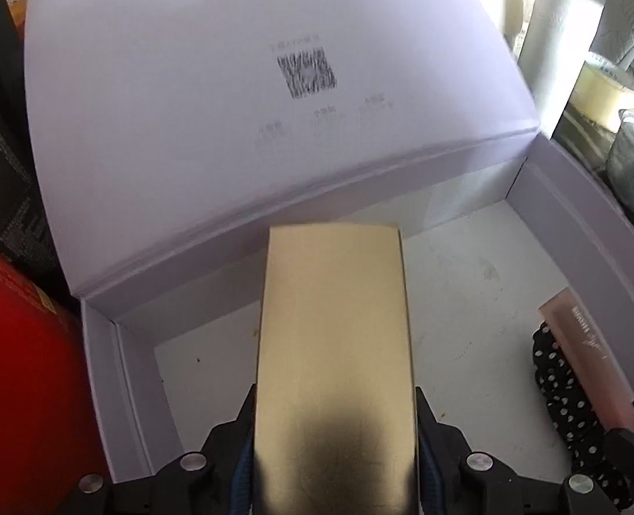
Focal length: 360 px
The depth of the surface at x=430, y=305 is 15.7 cm.
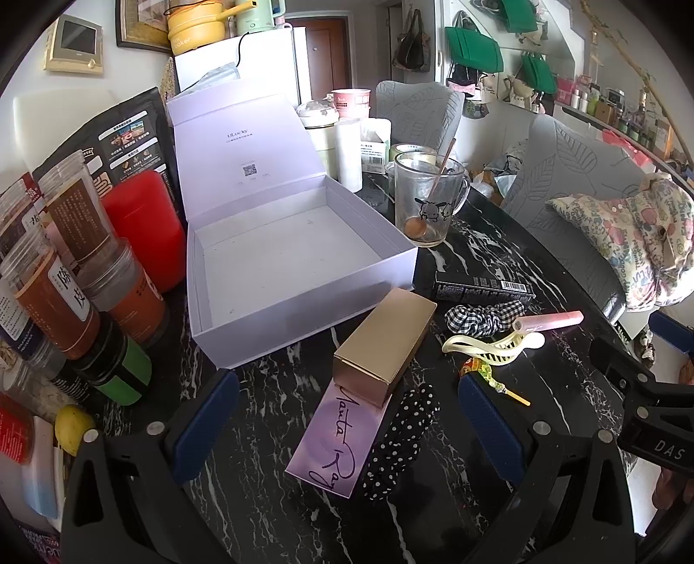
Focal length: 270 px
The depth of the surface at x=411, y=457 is 15.2 cm.
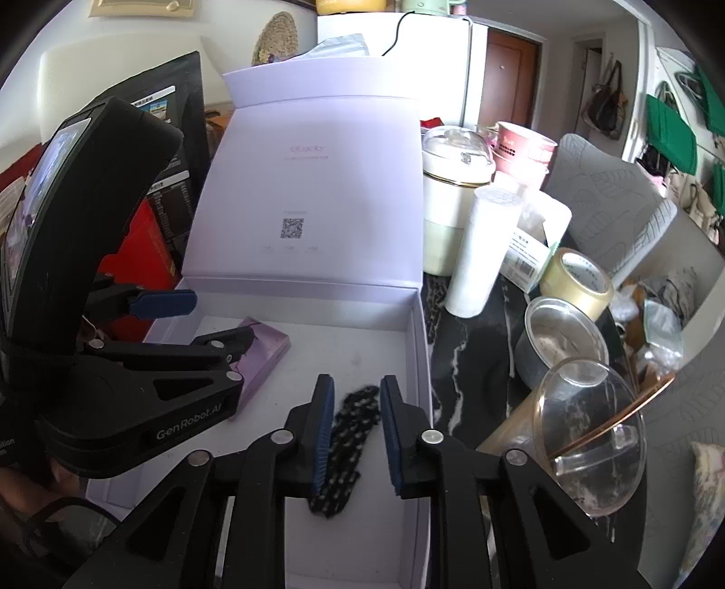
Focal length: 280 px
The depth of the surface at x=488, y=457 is 6.6 cm.
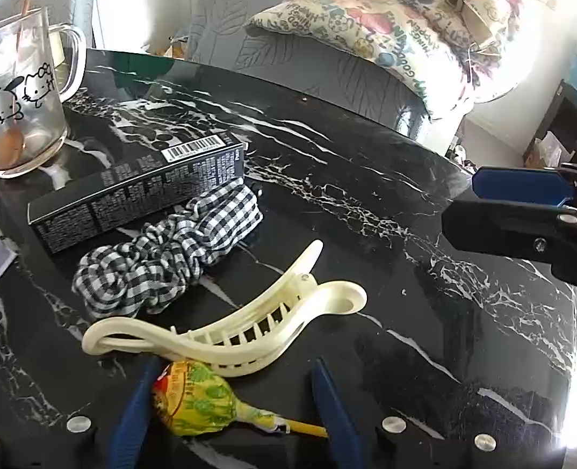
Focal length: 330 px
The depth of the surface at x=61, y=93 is 20.2 cm.
